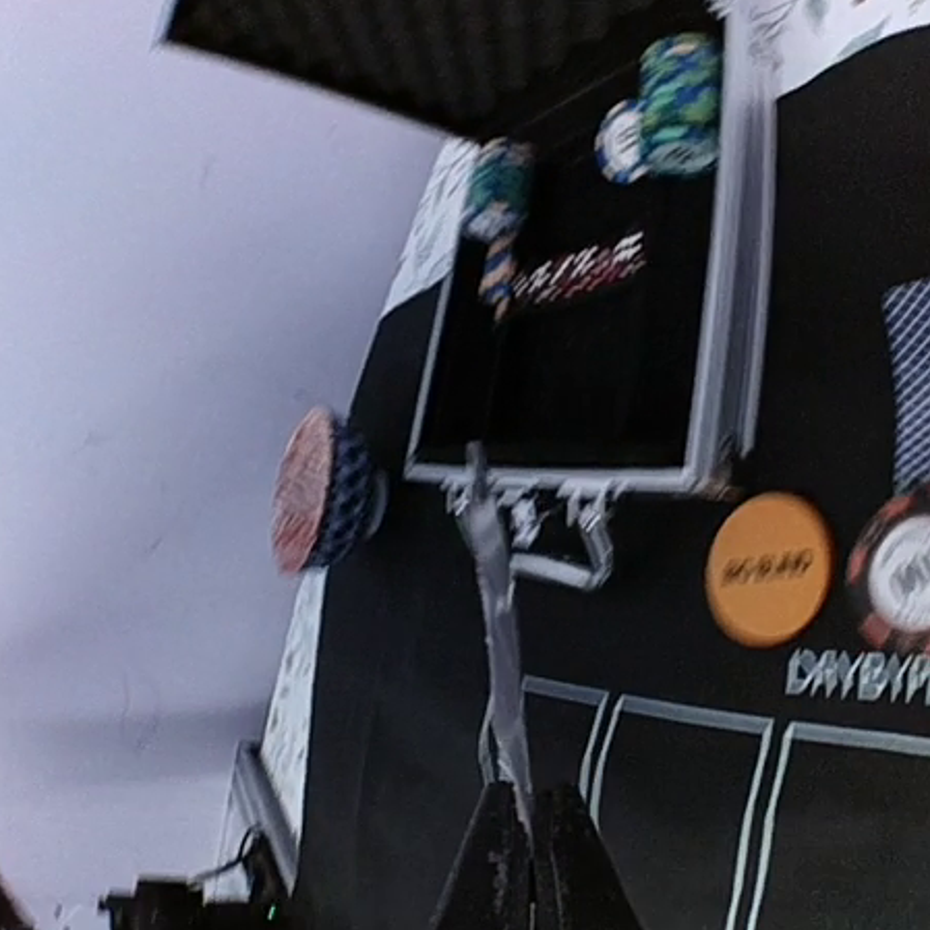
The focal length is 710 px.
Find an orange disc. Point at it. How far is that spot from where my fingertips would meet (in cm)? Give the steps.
Where the fingertips would meet: at (532, 809), depth ≈ 9.3 cm
Orange disc: at (771, 556), depth ≈ 21.9 cm
Ahead = object depth − fingertip depth = 21.9 − 9.3 = 12.6 cm
Right of the fingertips ≈ 8.0 cm
Down from the fingertips ≈ -1.7 cm
Total distance = √(ahead² + right² + down²) = √(12.6² + 8.0² + (-1.7)²) = 15.0 cm
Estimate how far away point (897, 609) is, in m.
0.153
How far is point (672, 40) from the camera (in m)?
0.260
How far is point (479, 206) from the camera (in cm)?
37.2
